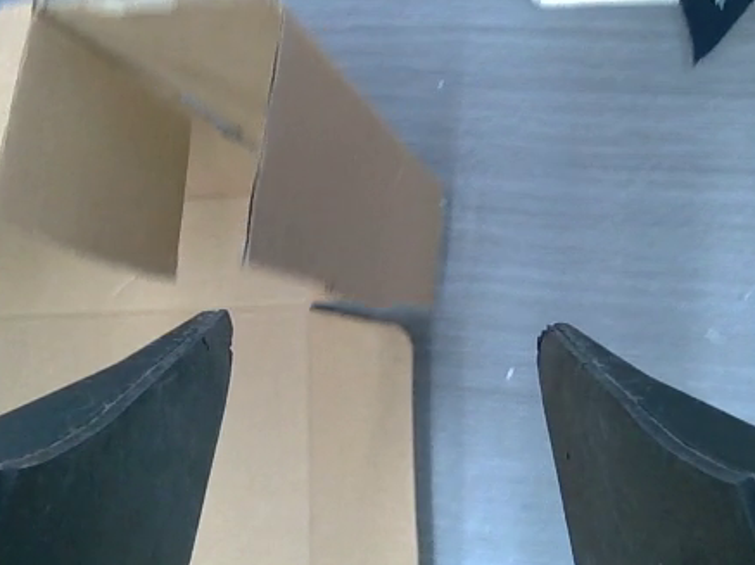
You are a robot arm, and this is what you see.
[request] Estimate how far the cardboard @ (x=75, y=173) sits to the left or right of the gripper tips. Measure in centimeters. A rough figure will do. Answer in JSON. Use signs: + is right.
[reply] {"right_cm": -8}
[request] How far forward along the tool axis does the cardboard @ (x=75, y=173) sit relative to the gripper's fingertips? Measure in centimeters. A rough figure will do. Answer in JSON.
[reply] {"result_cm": 5}
